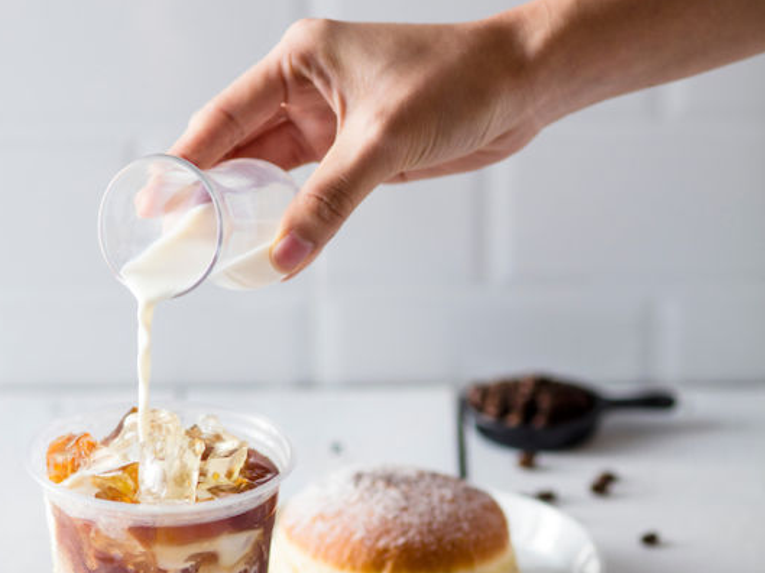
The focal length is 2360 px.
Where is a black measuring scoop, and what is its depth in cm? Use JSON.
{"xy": [547, 410], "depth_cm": 97.9}
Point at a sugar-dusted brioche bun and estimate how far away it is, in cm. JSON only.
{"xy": [392, 554], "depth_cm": 76.4}
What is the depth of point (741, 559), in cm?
86.8
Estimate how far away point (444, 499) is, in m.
0.785
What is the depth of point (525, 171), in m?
1.081
